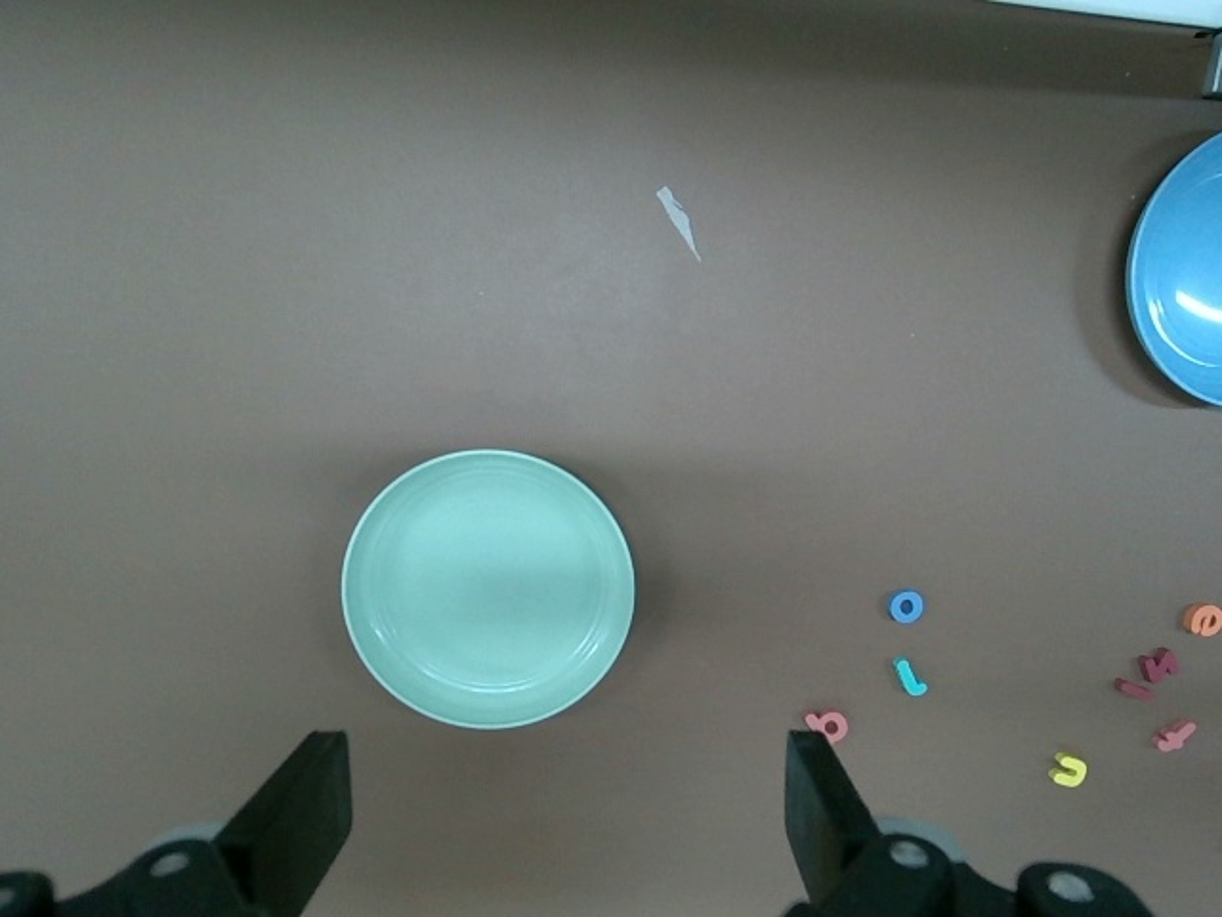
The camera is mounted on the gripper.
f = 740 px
Looking at the picture, what's the actual width of the green plate? (in centimetres) Just the number.
Answer:
19.7
Compute the depth of the green plate in camera coordinates. (in centimetres) Just the number.
Answer:
52.9
